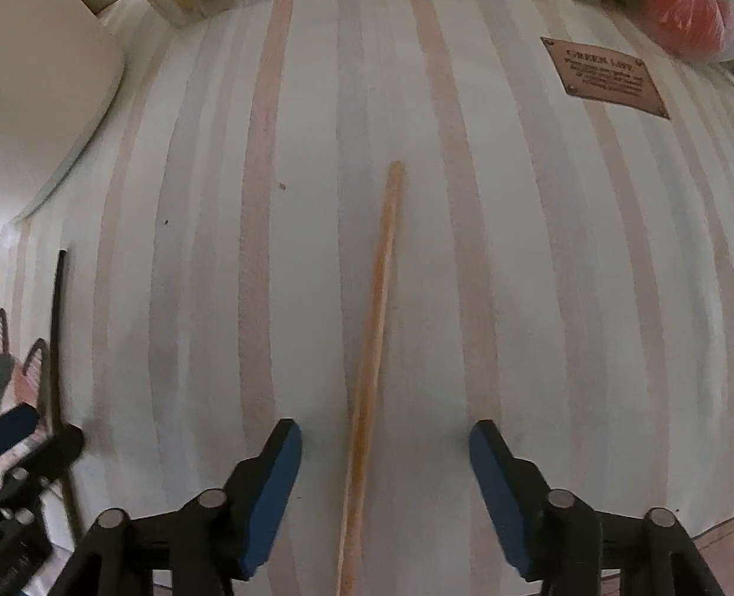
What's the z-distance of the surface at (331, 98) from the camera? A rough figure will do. roughly 152 millimeters
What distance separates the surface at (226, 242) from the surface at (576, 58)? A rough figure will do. roughly 208 millimeters
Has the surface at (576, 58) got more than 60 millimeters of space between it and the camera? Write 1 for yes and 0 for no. 1
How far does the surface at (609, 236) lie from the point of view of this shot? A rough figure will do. roughly 130 millimeters
